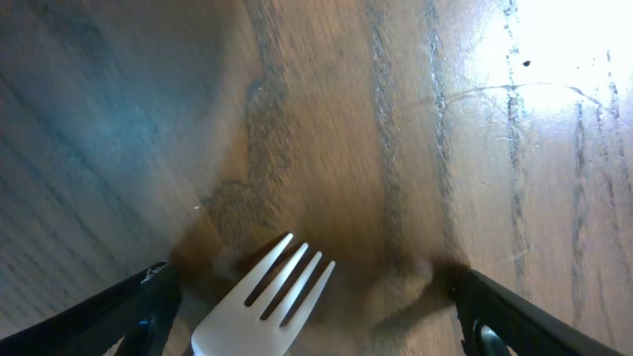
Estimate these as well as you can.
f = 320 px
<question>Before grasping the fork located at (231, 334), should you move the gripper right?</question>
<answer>no</answer>
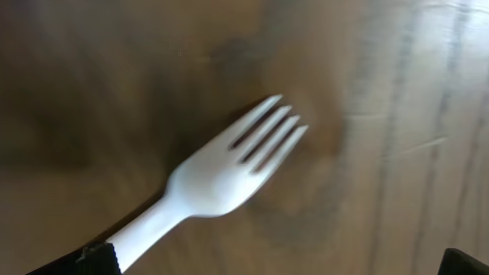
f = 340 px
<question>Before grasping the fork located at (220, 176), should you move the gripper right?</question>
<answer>no</answer>
